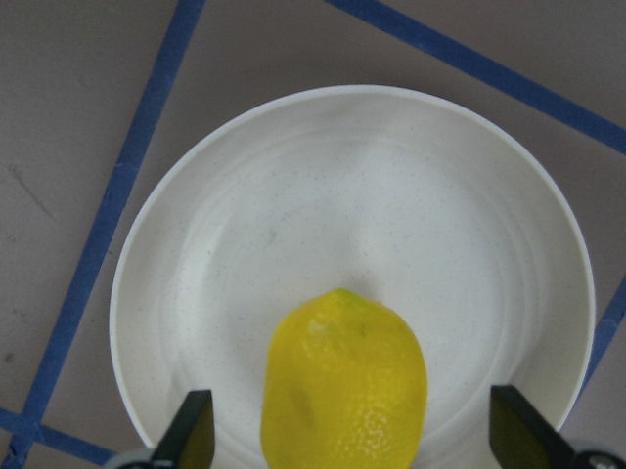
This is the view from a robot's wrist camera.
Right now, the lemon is 1.3 cm from the gripper tips.
